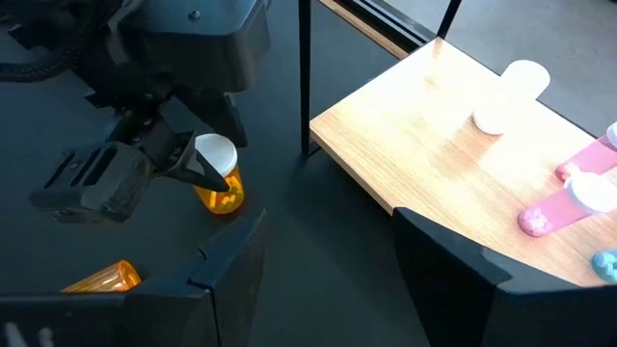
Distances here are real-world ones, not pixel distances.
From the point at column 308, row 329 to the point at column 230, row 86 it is 197 millimeters.
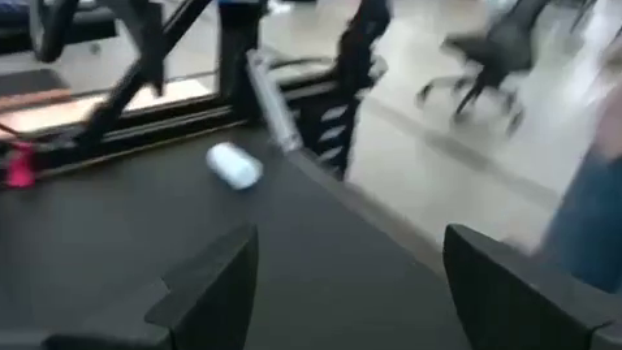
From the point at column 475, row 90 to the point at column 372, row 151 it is 933 millimeters.
